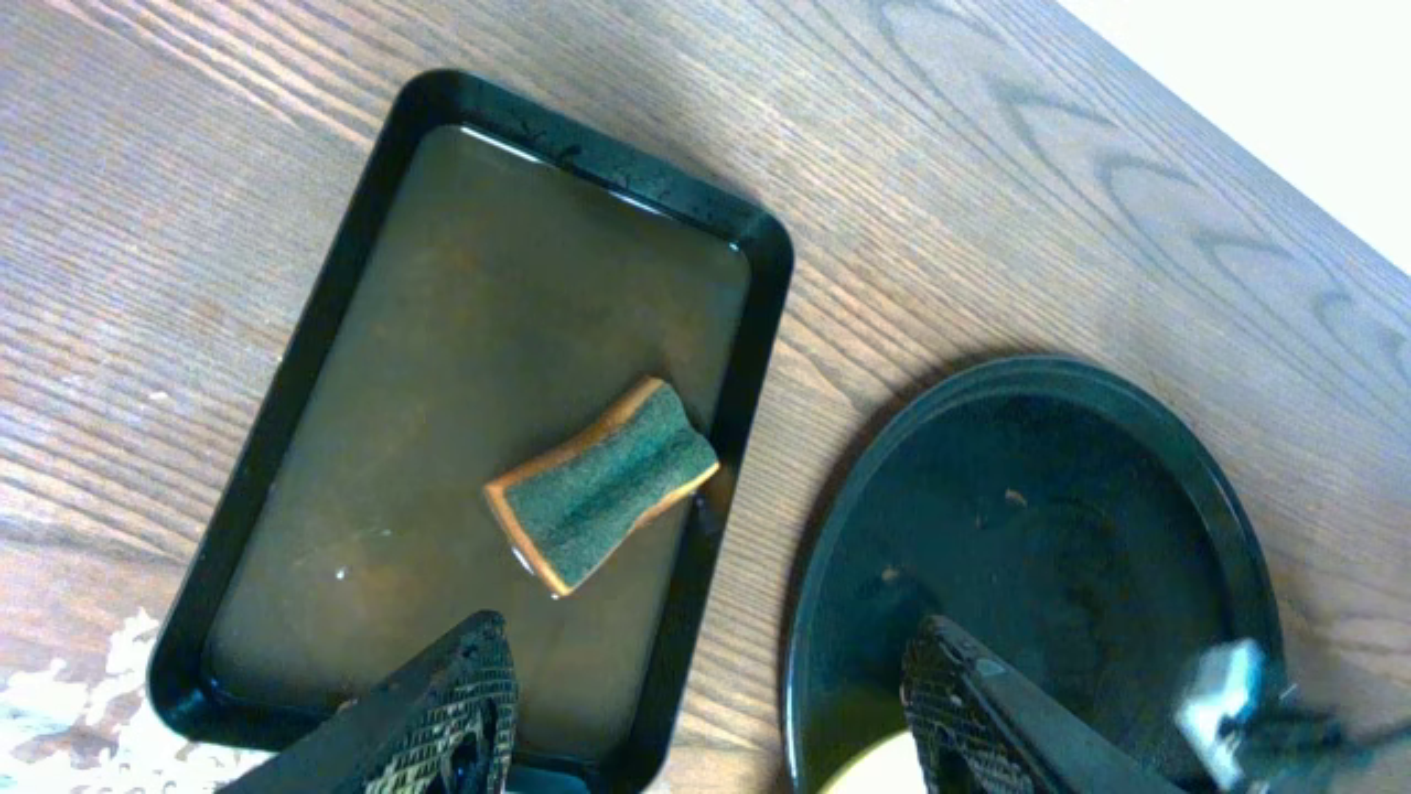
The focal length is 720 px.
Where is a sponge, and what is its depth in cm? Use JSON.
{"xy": [605, 486], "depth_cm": 31.3}
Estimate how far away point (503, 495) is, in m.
0.297
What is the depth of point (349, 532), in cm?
29.4
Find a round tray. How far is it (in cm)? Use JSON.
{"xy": [1037, 508], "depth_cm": 42.6}
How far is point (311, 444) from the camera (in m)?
0.293
